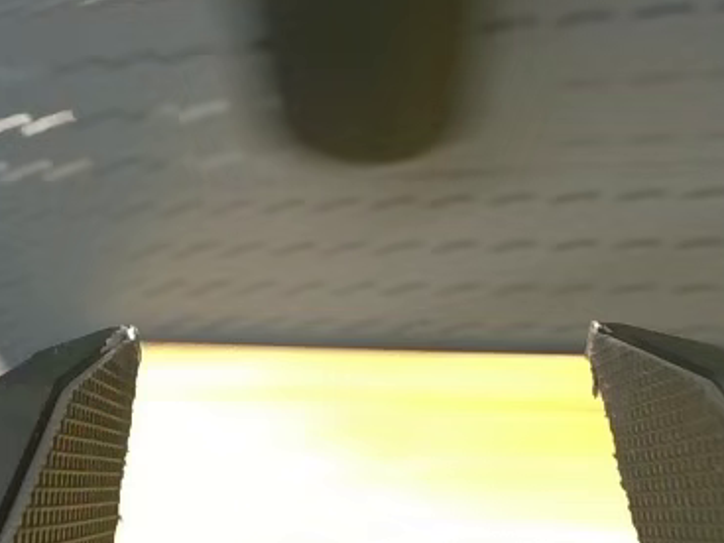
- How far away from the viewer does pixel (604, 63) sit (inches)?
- 11.0 inches
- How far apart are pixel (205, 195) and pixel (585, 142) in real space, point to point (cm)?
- 16.7 centimetres
